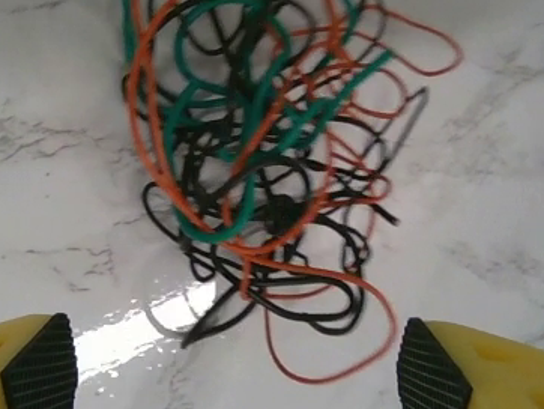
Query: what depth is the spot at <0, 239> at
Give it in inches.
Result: ~6.5 inches.
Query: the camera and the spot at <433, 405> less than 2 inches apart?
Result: No.
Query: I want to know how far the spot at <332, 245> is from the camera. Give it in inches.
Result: ~9.6 inches.
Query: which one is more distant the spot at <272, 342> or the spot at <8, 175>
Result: The spot at <272, 342>.
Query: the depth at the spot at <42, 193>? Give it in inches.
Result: ~6.7 inches.
